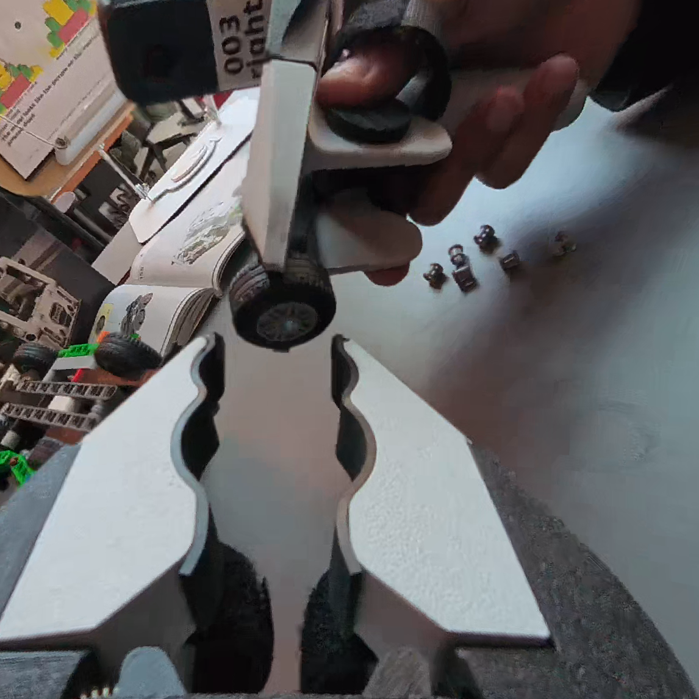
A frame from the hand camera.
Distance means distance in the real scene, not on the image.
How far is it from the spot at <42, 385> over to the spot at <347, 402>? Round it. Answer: 22 cm.
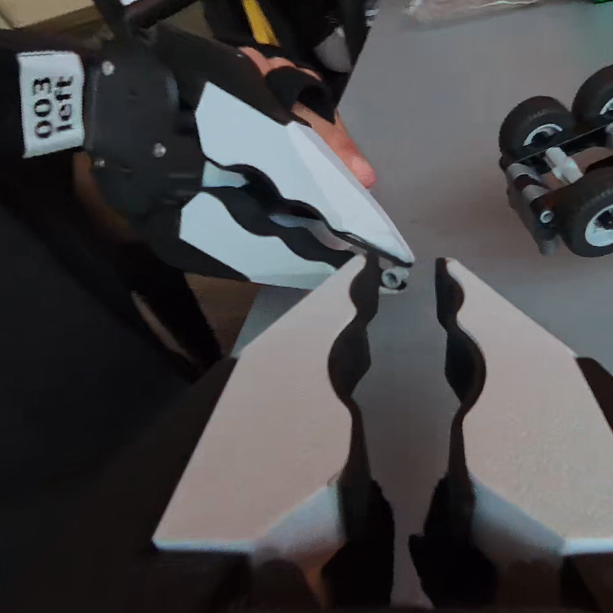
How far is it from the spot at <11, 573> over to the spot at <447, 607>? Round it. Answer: 19 cm.
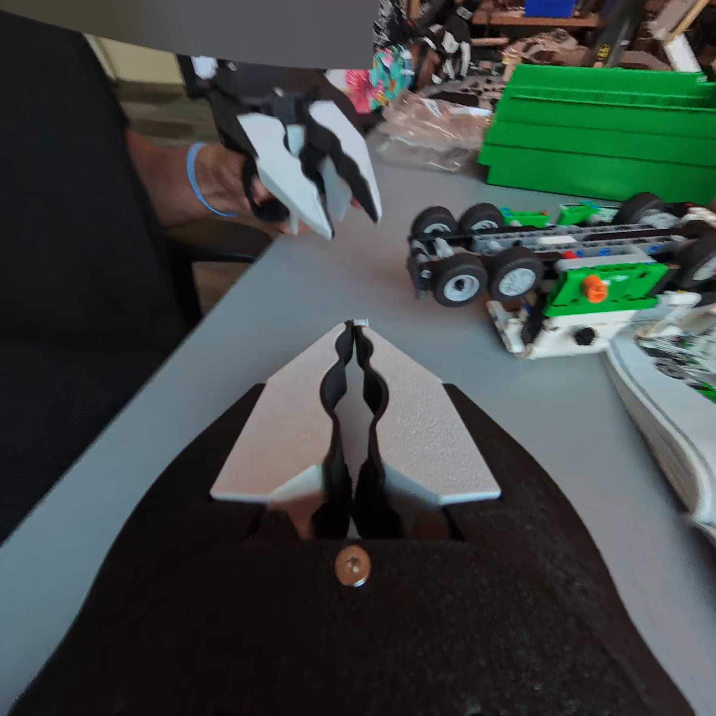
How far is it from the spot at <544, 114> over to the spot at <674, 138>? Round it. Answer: 14 cm.
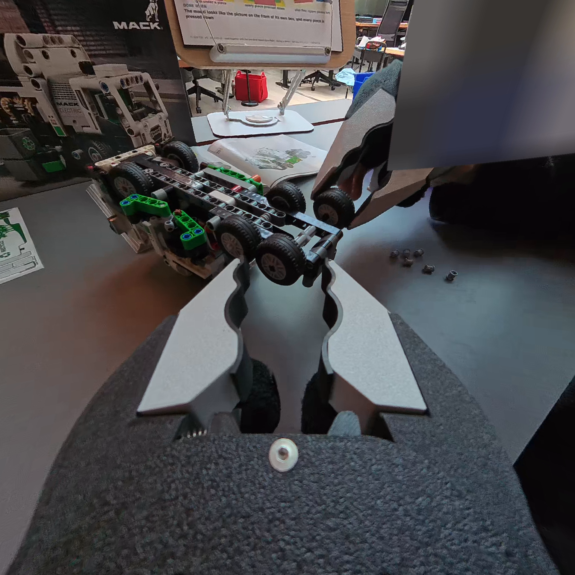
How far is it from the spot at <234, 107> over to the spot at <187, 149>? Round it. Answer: 390 cm.
